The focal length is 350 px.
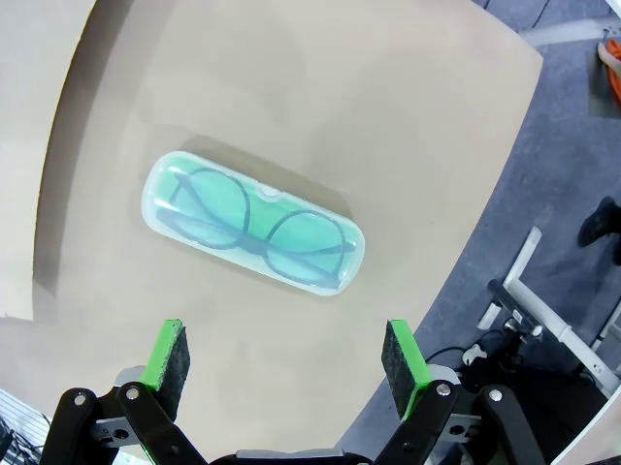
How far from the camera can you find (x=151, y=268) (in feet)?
0.90

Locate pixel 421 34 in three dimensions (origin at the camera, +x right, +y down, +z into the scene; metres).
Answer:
(0.083, -0.154, 0.223)

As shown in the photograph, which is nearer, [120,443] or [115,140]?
[120,443]

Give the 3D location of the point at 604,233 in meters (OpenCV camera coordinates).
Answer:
(1.497, -0.029, 1.339)

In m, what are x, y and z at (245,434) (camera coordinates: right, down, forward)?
(-0.075, 0.221, 0.350)

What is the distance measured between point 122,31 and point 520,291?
1.51 m

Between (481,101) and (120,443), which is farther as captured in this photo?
(481,101)

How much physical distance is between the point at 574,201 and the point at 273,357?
160.4cm

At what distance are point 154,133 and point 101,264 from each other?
0.13m

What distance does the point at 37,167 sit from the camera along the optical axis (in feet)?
0.65

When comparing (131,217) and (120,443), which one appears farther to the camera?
(131,217)

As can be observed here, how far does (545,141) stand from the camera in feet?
3.88

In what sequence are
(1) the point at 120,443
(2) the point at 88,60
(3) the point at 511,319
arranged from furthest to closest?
(3) the point at 511,319 → (2) the point at 88,60 → (1) the point at 120,443

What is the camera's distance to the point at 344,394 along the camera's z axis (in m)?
0.34

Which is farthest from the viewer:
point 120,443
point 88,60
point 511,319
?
point 511,319

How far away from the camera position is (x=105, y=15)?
19.7cm

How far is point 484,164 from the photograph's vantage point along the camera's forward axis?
261 mm

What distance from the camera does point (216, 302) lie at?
0.944 feet

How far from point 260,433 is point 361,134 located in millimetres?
327

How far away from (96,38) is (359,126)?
0.22 m

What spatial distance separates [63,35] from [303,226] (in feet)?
0.72

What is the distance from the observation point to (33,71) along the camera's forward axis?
0.537 ft

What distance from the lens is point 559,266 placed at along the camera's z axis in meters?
1.39
